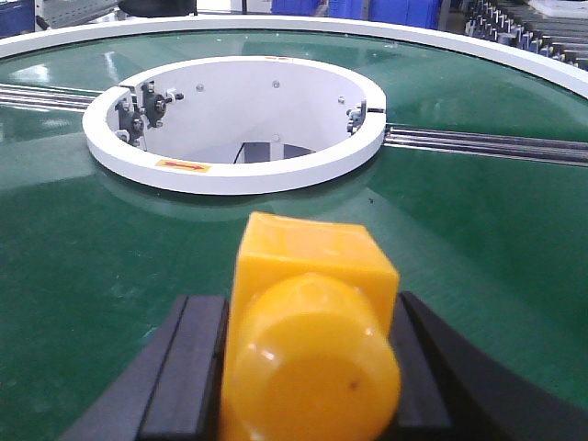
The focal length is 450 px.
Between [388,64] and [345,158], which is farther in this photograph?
[388,64]

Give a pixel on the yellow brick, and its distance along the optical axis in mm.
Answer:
[312,332], 83 mm

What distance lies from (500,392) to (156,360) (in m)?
0.065

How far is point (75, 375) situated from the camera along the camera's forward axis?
1.374 ft

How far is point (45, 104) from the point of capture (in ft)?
3.236

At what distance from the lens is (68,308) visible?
488mm

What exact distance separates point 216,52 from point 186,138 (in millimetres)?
362

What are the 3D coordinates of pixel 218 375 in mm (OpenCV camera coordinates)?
(-15, 34, 90)

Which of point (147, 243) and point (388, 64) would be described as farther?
point (388, 64)

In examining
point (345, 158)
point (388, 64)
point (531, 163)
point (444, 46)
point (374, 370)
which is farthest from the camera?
point (444, 46)

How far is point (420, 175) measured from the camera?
2.451 ft

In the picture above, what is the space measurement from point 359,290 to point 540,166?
803 millimetres

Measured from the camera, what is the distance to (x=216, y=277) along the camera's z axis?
1.752 feet

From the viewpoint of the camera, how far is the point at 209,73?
1157mm

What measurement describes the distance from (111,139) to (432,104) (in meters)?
0.690

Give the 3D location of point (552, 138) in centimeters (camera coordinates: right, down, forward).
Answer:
(50.2, -13.1, 88.6)

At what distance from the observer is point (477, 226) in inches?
24.79

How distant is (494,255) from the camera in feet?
1.890
